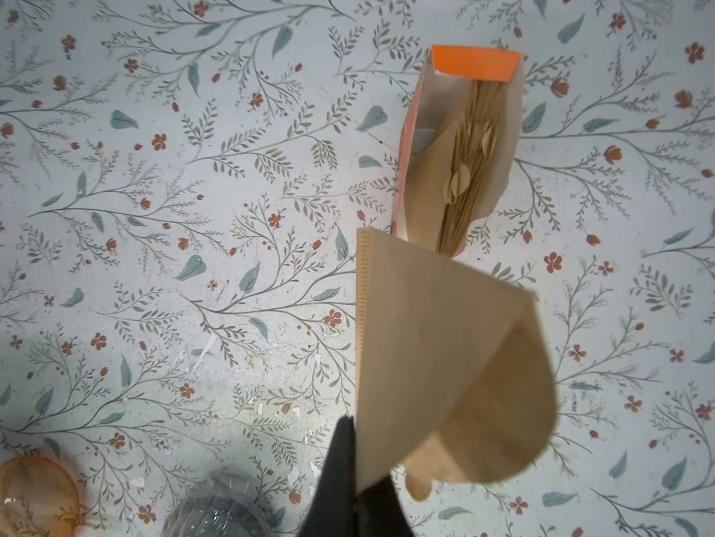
What's the distance from my viewpoint to the open filter box at column 468, row 70, in m? -> 0.17
Compute the norm of the vector from the spot at pixel column 543, row 91 to the open filter box at column 468, row 70. Measure in m. -> 0.16
Estimate the distance that separates the spot at pixel column 311, row 305 and the spot at pixel column 40, row 467. Measure in m. -> 0.32
how far away is the spot at pixel column 59, row 289 from the spot at pixel column 102, row 217
Measure in m. -> 0.09
How much distance separates the camera from the spot at pixel column 215, row 333, in m? -> 0.30
